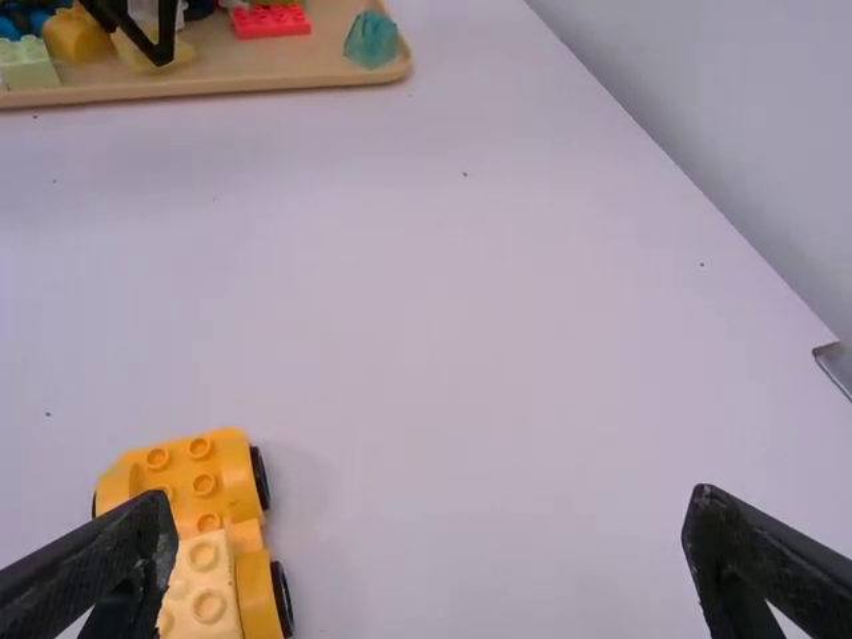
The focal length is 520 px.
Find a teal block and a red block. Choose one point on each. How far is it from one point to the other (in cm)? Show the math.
Teal block: at (372, 39), depth ≈ 42.8 cm
Red block: at (272, 20), depth ≈ 44.6 cm
Difference in the image plane ≈ 9.2 cm
Depth difference = 44.6 − 42.8 = 1.8 cm
Total distance = √(difference in the image plane² + depth difference²) = √(9.2² + 1.8²) = 9.4 cm
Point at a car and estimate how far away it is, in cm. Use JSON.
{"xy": [200, 521], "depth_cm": 19.4}
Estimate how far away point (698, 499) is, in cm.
9.1
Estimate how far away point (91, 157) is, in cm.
33.8
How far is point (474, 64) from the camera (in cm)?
47.3
